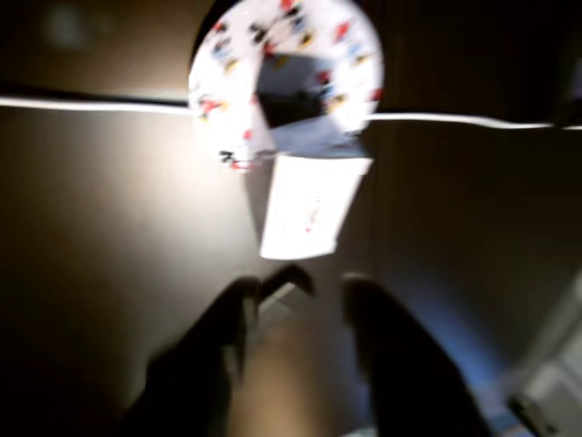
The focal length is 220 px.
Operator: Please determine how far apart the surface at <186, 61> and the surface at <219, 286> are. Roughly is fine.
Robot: 209mm
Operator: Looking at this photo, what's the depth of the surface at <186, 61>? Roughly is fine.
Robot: 164mm
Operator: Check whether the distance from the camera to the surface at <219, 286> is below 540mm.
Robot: Yes
